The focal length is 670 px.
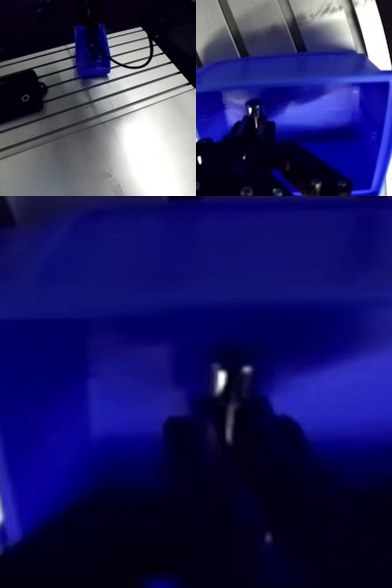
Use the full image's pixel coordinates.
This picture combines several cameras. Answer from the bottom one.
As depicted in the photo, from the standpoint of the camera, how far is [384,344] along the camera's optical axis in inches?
7.66

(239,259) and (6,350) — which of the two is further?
(6,350)

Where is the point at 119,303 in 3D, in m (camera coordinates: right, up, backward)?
(-0.013, 0.015, -0.109)

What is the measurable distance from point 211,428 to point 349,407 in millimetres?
62

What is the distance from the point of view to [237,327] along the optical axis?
189mm

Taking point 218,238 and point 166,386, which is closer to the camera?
point 218,238

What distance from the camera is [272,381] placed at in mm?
198

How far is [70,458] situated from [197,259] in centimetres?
9.3

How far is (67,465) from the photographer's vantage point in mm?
196

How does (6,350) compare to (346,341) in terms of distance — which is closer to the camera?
(6,350)

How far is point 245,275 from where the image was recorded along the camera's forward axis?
115 millimetres

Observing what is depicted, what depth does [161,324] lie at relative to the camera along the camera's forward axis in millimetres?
187

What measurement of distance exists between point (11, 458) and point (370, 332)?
0.353ft

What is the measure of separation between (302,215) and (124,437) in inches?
3.49

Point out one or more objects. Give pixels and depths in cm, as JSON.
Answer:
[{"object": "blue bin", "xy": [298, 241], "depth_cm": 13.6}]

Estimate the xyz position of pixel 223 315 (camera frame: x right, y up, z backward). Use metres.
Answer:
(0.008, 0.021, -0.186)

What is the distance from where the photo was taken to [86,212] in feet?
0.555

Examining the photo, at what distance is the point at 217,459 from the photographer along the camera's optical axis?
14.6 centimetres
